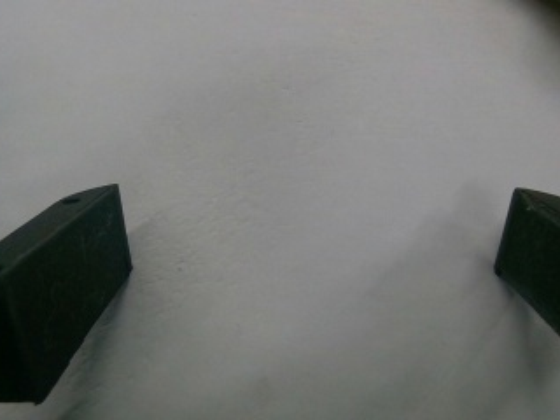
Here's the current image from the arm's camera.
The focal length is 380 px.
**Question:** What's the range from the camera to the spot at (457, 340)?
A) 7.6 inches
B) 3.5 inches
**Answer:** B)

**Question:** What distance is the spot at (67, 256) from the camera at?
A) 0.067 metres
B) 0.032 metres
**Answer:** A)

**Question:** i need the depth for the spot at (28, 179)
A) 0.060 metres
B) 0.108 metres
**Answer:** B)

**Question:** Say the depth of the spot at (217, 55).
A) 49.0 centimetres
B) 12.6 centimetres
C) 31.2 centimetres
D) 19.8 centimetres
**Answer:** B)

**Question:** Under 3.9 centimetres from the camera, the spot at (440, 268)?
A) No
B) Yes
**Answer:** A)

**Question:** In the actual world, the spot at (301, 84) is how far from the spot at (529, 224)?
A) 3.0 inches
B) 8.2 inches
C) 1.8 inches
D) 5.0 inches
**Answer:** A)

